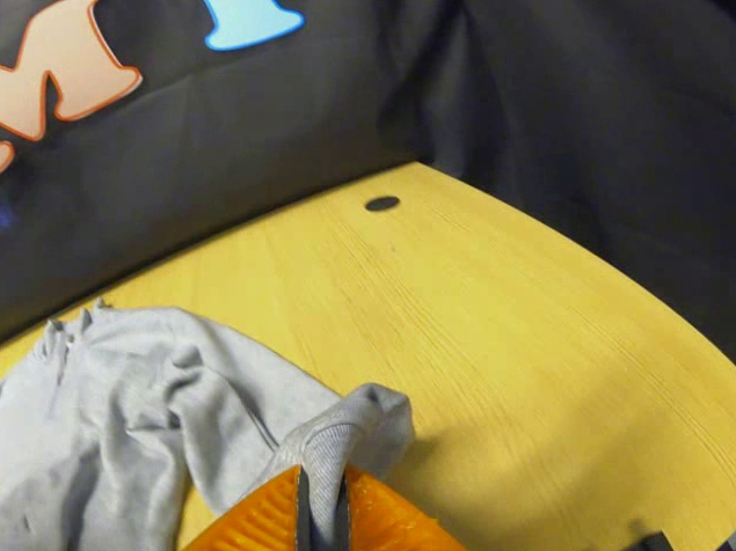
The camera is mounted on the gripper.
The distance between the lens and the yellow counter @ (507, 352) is 28.6 centimetres.
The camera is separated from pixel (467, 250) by 41.8 centimetres.
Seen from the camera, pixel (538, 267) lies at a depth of 36.6 centimetres.
